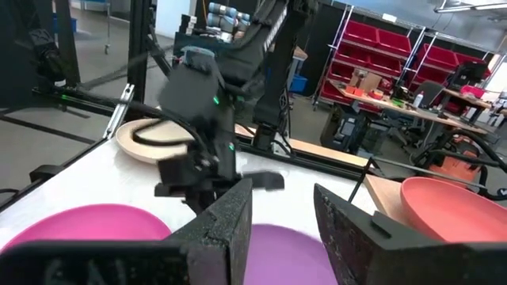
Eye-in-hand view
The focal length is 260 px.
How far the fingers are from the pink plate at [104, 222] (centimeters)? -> 34.9
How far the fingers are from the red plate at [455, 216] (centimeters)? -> 36.4
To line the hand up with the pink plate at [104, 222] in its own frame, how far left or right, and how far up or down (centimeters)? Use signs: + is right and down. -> -22.3, 17.5
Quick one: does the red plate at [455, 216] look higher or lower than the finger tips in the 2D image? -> lower
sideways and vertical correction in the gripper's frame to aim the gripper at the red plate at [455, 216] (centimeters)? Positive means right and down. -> 26.3, 16.0
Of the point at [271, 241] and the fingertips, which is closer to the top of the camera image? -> the fingertips
